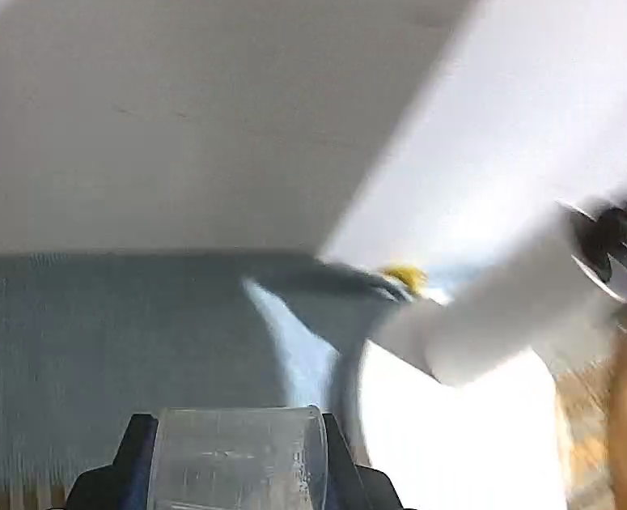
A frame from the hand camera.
Q: From the camera's point of view, which is nearer: the point at [260, 399] or the point at [214, 157]?
Options: the point at [260, 399] | the point at [214, 157]
A: the point at [214, 157]
Q: distance from camera to the point at [59, 414]?
Options: 273 mm | 159 mm
A: 159 mm
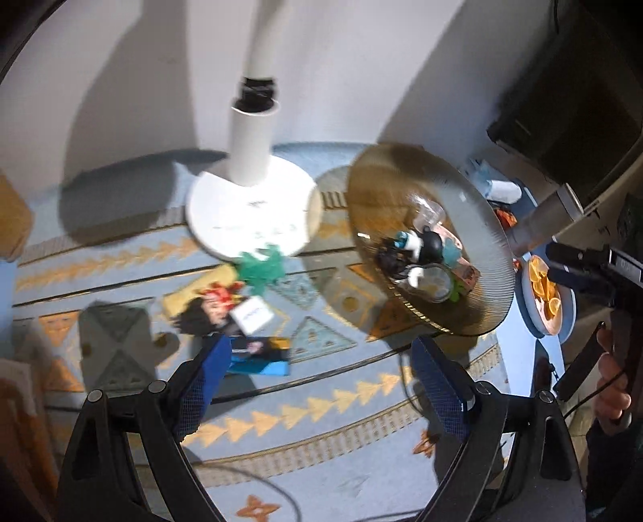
Q: From the camera's point of view, which is nearer: the point at [258, 310] or the point at [361, 277]?
Options: the point at [361, 277] | the point at [258, 310]
A: the point at [258, 310]
Q: distance from camera to the point at [148, 250]?
Options: 126 mm | 72 mm | 222 mm
A: 222 mm
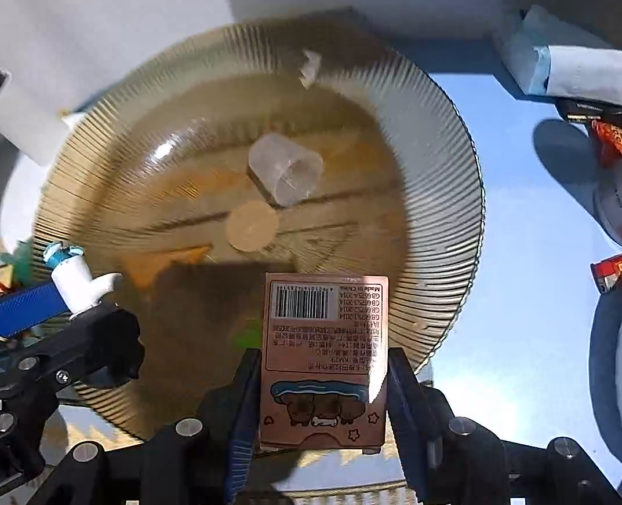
Q: distance from camera to the point at [428, 4]?
Options: 251 mm | 527 mm | 1105 mm | 120 mm
A: 251 mm
